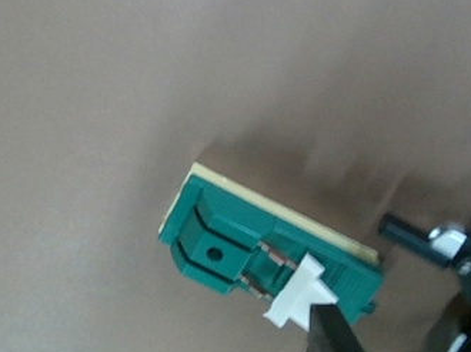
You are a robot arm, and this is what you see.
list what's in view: teal-green block with a pale edge and white tab, black gripper parts, plain surface
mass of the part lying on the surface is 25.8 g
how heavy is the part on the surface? The part's mass is 25.8 g.
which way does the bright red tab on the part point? The tab on the part is white, not red.
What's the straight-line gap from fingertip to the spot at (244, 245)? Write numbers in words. Twelve centimetres.
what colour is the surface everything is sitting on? greyish brown
